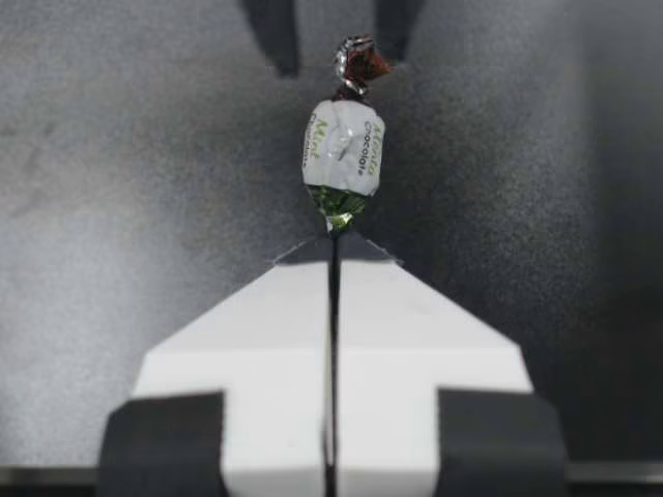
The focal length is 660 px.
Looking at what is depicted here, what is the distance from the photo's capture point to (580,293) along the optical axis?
35.5cm

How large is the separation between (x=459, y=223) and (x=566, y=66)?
0.114m

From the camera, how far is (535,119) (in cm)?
37.8

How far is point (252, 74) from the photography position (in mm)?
396

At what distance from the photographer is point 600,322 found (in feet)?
1.151

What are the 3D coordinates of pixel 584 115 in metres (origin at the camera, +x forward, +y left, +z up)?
(0.377, -0.147, 0.082)

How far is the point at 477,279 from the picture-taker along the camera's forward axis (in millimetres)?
360

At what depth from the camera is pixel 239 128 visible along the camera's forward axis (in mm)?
389

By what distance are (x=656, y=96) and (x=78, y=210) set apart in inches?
13.36

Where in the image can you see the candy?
[344,154]

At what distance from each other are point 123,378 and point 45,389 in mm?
44

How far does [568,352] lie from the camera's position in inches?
13.71

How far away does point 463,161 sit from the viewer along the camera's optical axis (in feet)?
1.232

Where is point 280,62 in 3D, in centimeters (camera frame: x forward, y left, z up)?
(39.6, 2.9, 11.8)

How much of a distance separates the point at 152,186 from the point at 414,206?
0.498 feet
